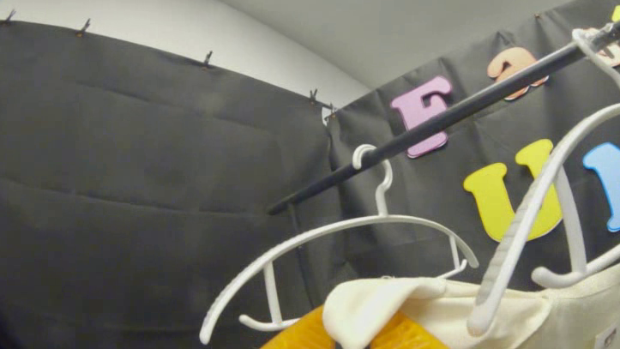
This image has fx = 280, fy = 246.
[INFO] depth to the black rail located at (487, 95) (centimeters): 20
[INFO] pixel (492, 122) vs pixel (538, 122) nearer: pixel (538, 122)
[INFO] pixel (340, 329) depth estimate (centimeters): 10
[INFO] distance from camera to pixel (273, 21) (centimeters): 193
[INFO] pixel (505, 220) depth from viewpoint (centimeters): 67
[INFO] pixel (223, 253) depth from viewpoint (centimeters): 73
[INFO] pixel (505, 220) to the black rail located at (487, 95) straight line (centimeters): 68
